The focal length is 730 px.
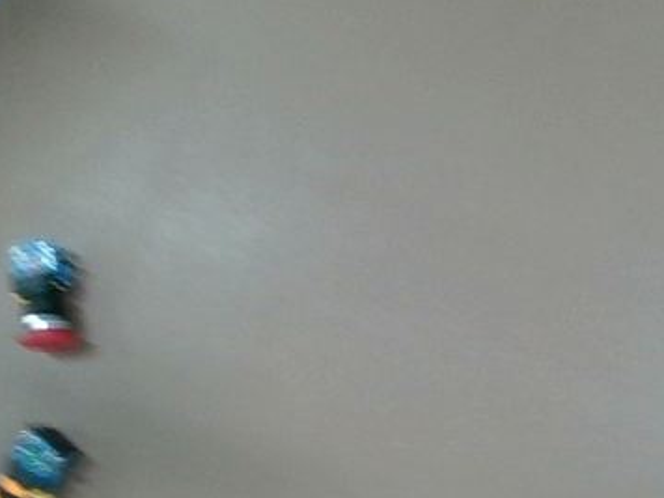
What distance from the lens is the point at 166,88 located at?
23.33 inches

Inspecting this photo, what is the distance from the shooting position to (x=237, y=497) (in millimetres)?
515

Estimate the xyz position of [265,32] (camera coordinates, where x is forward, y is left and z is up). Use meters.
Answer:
(0.582, 0.049, 0.164)

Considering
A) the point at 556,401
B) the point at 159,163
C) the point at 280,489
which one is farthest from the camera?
the point at 159,163

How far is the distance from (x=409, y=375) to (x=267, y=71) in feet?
0.838

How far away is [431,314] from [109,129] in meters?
0.293

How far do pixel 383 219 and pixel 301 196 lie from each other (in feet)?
0.212

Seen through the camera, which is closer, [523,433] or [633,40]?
[523,433]

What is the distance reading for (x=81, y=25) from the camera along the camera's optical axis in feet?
2.040

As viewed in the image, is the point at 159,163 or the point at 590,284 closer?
the point at 590,284

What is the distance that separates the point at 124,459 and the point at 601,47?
46.1 centimetres

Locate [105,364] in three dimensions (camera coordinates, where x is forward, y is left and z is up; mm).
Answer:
(559, 170, -89)

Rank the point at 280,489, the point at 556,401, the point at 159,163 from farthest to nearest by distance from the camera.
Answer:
the point at 159,163 → the point at 280,489 → the point at 556,401

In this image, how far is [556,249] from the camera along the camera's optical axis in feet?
1.633

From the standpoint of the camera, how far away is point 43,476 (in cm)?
52.5

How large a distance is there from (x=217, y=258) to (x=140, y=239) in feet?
0.209

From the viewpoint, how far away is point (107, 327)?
22.22 inches

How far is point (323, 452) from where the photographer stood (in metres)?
0.507

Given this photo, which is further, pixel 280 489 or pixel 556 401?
pixel 280 489

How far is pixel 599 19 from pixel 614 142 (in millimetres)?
92

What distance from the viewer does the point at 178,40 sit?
598 mm

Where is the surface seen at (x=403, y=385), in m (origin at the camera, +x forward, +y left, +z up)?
(0.503, -0.051, -0.096)

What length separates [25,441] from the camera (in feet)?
1.740
